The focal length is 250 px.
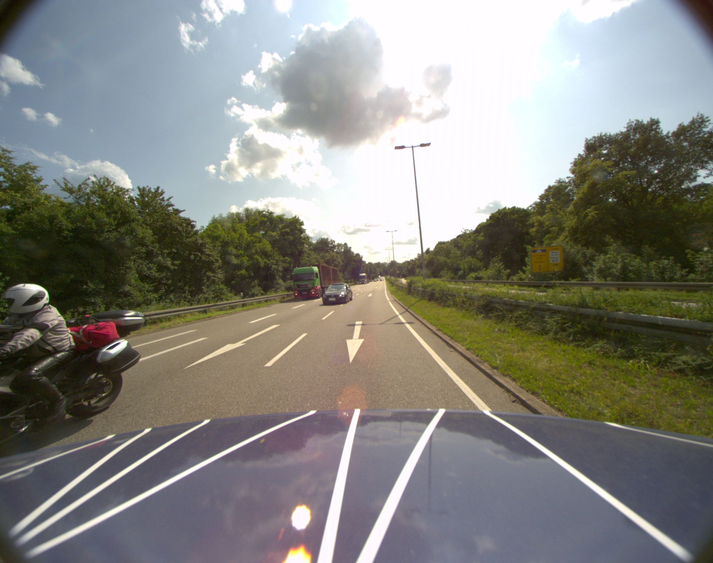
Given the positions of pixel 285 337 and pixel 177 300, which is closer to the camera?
pixel 285 337

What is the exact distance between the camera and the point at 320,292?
27.4m

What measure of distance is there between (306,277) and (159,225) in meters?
13.4

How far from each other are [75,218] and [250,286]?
17667 millimetres

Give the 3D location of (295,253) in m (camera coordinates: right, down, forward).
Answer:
(-10.29, -5.03, 41.01)

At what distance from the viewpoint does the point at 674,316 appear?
134 inches

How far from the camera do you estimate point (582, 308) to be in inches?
178

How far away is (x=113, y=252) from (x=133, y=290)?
7.72 feet

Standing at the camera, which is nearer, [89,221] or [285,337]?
[285,337]

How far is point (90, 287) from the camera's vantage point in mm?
11272

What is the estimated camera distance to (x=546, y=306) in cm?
550

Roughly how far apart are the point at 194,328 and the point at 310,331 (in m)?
6.52

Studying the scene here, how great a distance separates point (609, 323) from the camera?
4.00 m

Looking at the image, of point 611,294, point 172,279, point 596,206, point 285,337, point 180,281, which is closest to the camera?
point 285,337

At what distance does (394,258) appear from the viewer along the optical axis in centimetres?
4603

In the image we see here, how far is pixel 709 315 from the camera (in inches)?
126

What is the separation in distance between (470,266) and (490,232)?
1784 centimetres

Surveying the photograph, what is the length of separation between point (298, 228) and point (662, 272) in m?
40.5

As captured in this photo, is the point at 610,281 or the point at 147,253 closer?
the point at 147,253

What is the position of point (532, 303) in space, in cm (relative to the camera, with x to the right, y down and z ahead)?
(423, 47, 605)

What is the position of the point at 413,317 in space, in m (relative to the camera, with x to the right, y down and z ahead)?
(2.25, 1.35, 10.06)

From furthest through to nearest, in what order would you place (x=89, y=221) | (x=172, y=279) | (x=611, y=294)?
(x=172, y=279) > (x=611, y=294) > (x=89, y=221)

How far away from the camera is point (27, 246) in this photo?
9.87 meters
